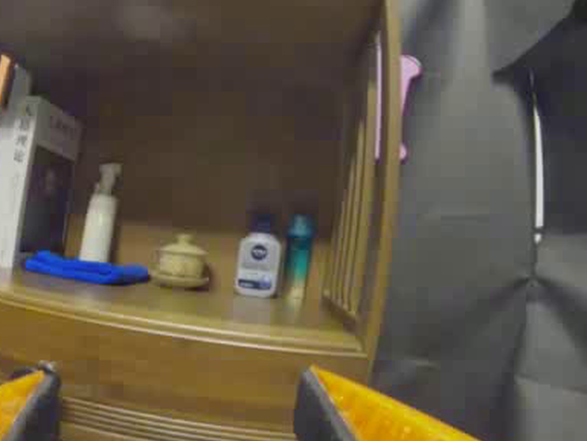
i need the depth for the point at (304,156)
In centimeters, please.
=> The camera is 75.8 centimeters from the point at (304,156).
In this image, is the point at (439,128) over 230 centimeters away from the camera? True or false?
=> false
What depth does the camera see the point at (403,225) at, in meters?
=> Depth: 1.001 meters.
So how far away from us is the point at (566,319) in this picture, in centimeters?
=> 81.4 centimeters from the camera.
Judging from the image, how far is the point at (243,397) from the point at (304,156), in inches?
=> It comes to 18.5 inches.
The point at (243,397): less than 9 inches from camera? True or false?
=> false
